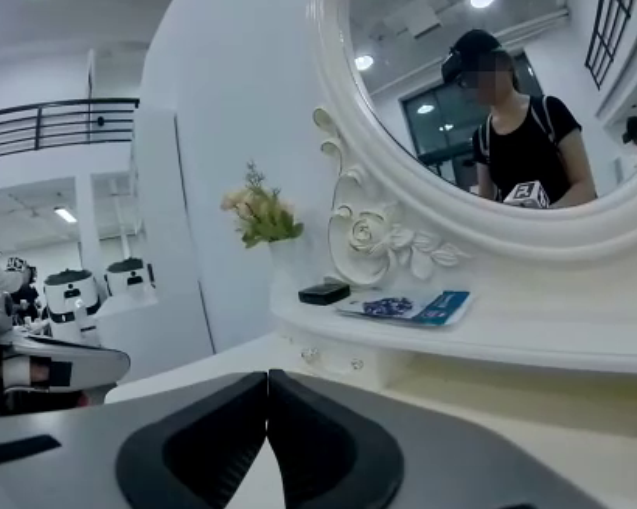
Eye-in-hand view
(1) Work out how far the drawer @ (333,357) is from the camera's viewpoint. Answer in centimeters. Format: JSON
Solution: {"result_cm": 28.4}
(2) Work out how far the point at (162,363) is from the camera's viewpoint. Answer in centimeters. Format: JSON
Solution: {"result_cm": 101.3}
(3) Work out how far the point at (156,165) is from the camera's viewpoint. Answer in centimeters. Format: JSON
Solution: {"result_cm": 104.7}
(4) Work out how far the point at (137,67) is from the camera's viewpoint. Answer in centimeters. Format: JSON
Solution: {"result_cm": 265.1}
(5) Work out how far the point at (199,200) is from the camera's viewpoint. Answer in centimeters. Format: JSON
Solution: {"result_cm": 98.9}
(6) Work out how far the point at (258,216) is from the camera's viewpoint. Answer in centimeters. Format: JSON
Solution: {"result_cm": 41.3}
